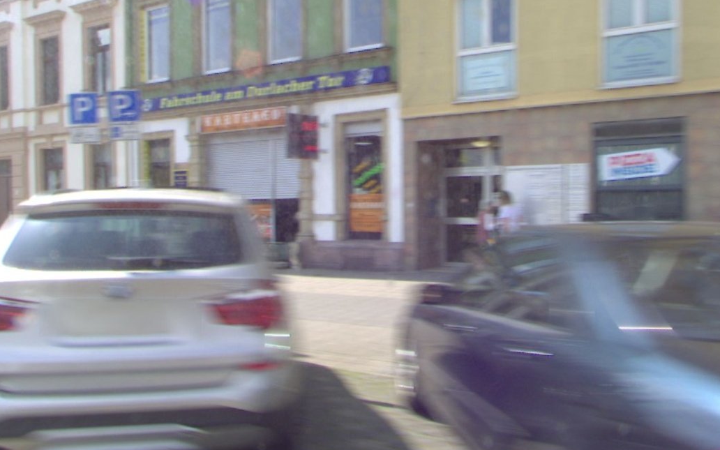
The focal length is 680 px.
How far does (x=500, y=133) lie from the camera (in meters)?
13.9

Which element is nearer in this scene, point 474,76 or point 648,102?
point 648,102

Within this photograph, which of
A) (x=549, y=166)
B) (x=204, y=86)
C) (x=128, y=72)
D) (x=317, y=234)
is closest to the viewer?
(x=549, y=166)

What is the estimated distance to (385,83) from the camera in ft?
50.0

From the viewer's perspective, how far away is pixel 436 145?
52.1 feet

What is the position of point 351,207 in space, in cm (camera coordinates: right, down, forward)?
(-19, -41, 1643)

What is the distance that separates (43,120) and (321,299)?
15667mm

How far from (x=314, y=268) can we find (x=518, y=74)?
6.39 m

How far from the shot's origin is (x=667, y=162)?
40.4ft

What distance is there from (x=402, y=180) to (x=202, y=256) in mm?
11796

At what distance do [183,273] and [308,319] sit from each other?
6585 millimetres

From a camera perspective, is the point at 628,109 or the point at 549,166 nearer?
the point at 628,109

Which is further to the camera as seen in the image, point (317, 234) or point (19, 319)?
point (317, 234)

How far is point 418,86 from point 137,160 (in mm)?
9599

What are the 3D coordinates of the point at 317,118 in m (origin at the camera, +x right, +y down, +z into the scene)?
(-0.99, -2.40, 16.14)

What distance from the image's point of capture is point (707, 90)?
1177 cm

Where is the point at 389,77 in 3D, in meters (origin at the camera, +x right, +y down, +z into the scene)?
(0.67, -3.19, 15.35)

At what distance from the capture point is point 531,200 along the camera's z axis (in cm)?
1365

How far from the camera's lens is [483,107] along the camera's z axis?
14047 millimetres

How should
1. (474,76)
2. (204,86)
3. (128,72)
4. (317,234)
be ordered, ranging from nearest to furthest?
1. (474,76)
2. (317,234)
3. (204,86)
4. (128,72)

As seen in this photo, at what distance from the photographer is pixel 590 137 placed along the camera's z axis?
13.0m

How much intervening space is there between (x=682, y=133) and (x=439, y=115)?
479 cm

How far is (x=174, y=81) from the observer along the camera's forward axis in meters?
19.1
